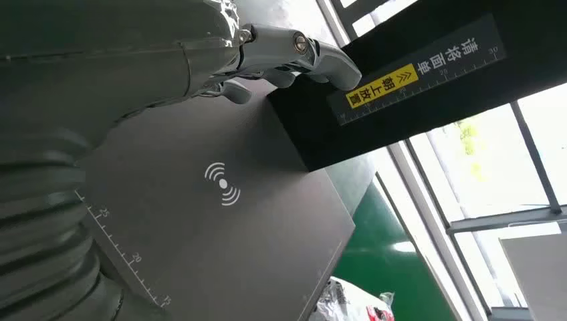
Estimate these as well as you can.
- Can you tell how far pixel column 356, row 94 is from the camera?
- That's 367 mm.
